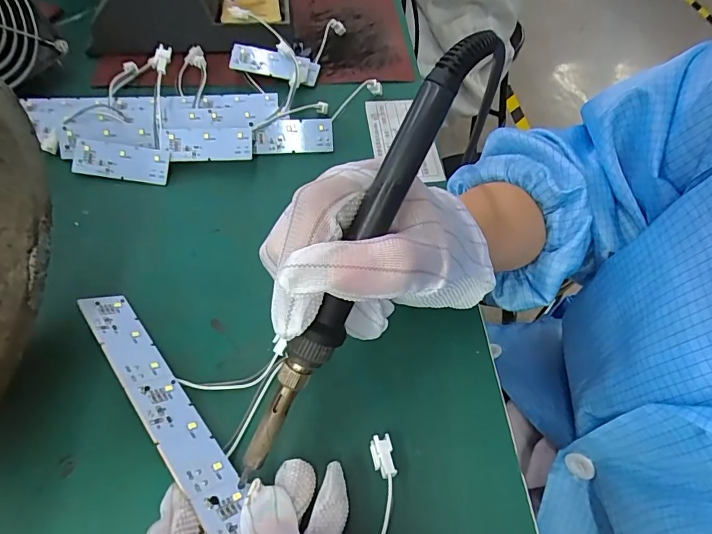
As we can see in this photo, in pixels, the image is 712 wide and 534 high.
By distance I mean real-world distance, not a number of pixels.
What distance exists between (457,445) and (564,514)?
150mm

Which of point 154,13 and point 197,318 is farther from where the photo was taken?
point 154,13

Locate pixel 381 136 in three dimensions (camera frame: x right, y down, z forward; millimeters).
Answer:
(21, -105, 362)

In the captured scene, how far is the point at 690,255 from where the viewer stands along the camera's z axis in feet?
0.71

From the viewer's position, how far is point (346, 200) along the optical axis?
167mm

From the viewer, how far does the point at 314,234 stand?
16.2 centimetres

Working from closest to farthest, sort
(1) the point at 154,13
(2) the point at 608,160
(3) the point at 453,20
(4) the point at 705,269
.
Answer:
(4) the point at 705,269 → (2) the point at 608,160 → (1) the point at 154,13 → (3) the point at 453,20

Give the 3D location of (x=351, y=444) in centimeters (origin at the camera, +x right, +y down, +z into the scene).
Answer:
(-0.2, 9.0, 22.7)

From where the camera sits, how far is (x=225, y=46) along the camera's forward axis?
41.8cm

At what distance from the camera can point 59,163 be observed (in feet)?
1.10

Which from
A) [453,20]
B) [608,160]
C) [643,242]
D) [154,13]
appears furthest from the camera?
[453,20]

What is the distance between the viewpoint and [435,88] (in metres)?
0.16

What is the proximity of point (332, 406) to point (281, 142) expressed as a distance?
204mm

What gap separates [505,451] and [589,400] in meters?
0.09

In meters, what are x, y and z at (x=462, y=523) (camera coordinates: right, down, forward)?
(0.052, 0.124, 0.214)

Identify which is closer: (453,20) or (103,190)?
(103,190)

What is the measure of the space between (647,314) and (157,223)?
30.8 cm

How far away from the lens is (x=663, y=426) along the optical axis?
0.22m

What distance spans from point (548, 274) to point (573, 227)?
33mm

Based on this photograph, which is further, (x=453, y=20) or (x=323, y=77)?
(x=453, y=20)

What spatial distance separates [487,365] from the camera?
253mm

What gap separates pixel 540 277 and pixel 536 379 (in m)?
0.14

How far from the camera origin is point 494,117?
1383mm
